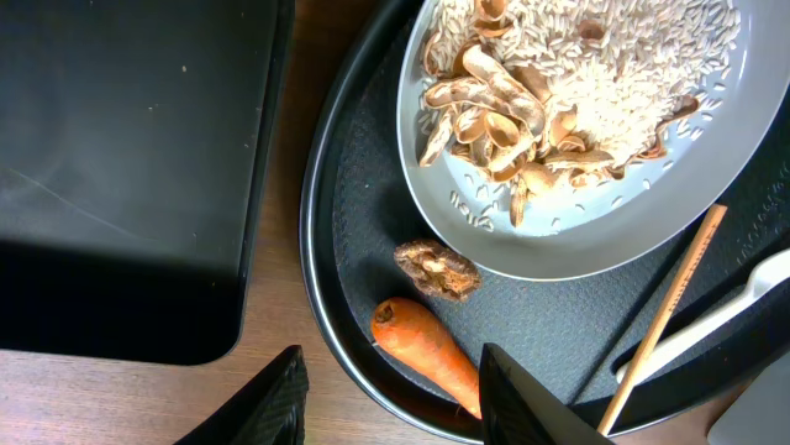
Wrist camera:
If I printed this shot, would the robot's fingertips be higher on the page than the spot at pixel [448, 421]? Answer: Yes.
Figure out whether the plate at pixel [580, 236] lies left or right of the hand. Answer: right
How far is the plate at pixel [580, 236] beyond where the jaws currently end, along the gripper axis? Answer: Approximately 134 mm.
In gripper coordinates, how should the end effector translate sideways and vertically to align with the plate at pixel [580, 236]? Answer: Right 108 mm, then down 37 mm.
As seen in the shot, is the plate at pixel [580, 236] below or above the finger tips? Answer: Above.
